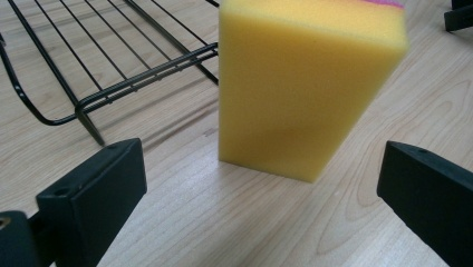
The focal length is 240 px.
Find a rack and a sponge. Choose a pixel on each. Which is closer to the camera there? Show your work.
Rack: pixel (124, 10), depth ≈ 27.9 cm
Sponge: pixel (310, 52), depth ≈ 9.1 cm
Depths: 9.1 < 27.9
Answer: sponge
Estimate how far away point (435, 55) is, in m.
0.27
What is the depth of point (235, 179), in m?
0.17
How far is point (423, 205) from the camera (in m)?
0.07
